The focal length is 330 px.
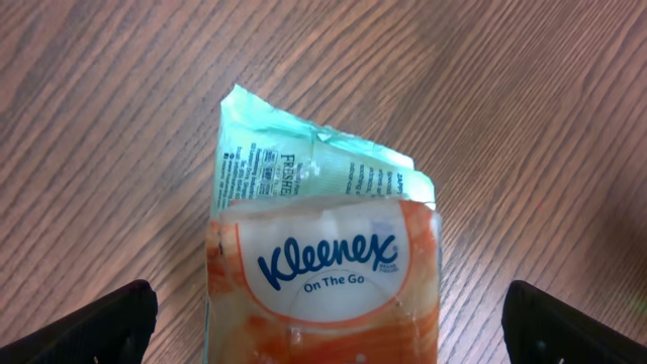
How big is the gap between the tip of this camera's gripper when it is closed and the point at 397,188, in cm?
4.0

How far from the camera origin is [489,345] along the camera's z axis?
0.22m

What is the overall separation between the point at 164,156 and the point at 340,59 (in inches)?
4.87

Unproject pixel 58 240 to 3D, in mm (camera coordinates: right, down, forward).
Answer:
(-153, 33, 187)

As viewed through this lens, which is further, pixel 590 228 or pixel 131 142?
pixel 590 228

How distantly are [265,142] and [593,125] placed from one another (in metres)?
0.25

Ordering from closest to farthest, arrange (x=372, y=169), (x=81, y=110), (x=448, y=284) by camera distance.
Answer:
(x=372, y=169), (x=81, y=110), (x=448, y=284)

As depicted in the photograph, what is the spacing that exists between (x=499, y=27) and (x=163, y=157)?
238 millimetres

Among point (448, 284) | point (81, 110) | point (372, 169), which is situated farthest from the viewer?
point (448, 284)

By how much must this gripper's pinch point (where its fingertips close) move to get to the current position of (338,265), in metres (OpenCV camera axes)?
(0.004, -0.016, -0.024)

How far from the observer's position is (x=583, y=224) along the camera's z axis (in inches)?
9.19

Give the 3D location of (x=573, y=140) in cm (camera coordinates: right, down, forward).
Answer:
(17.8, -3.1, 23.2)

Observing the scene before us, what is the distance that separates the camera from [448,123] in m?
0.22

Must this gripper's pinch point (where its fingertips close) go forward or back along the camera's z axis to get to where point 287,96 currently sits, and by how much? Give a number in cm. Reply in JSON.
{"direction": "forward", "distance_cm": 11.0}

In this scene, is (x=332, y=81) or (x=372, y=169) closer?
(x=372, y=169)

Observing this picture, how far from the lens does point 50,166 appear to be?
7.33 inches

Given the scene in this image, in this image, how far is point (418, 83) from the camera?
21.6 cm

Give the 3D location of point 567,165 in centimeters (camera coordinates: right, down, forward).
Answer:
(17.3, -1.3, 23.2)

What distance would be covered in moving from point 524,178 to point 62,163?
293mm

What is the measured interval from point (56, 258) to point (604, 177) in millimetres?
364

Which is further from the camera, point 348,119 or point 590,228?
point 590,228

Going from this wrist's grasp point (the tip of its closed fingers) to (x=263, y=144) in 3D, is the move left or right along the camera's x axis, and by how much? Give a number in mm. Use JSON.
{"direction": "left", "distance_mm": 18}

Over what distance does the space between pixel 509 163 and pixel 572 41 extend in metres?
0.10

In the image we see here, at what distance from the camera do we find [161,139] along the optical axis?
195 millimetres

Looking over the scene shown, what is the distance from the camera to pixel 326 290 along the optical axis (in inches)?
2.81

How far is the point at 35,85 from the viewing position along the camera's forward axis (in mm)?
185

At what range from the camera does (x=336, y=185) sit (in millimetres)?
97
